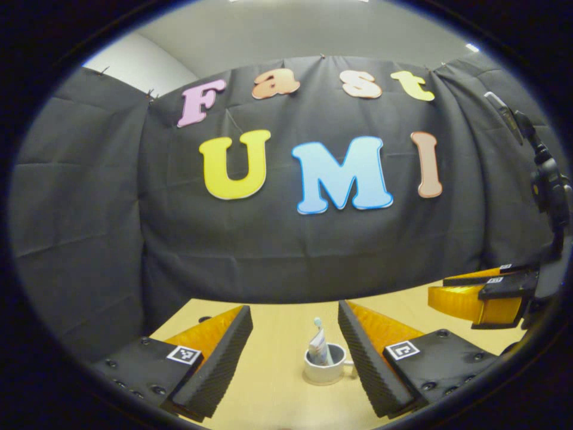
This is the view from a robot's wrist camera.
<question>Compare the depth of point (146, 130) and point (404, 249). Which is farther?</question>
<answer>point (146, 130)</answer>
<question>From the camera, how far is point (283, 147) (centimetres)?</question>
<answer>64.2 centimetres</answer>
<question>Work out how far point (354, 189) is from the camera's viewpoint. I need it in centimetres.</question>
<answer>62.3 centimetres</answer>
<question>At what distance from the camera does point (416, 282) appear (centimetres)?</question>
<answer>60.4 centimetres</answer>
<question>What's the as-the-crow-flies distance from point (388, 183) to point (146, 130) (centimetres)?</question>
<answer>118.6 centimetres</answer>
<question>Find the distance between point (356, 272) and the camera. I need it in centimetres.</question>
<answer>64.3 centimetres</answer>
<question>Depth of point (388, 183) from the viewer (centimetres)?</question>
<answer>59.8 centimetres</answer>
